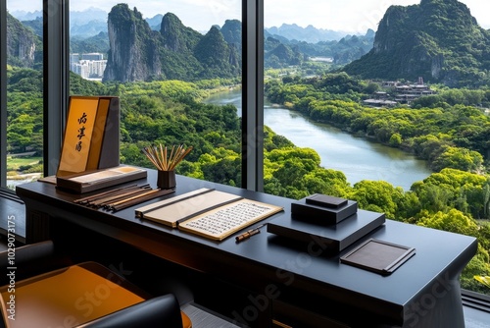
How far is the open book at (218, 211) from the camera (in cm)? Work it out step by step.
Edges: (136, 215), (282, 208)
True span ≈ 39.2 cm
Apparent span = √((282 − 136)² + (215 − 208)²) = 146 px
Focal length ≈ 450 px
Depth = focal length × true span / apparent span = 450 × 39.2 / 146 = 120.8 cm
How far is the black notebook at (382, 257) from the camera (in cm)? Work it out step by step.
Edges: (340, 260), (415, 251)
True span ≈ 15.2 cm
Apparent span = √((415 − 340)² + (260 − 251)²) = 76 px
Depth = focal length × true span / apparent span = 450 × 15.2 / 76 = 90.0 cm
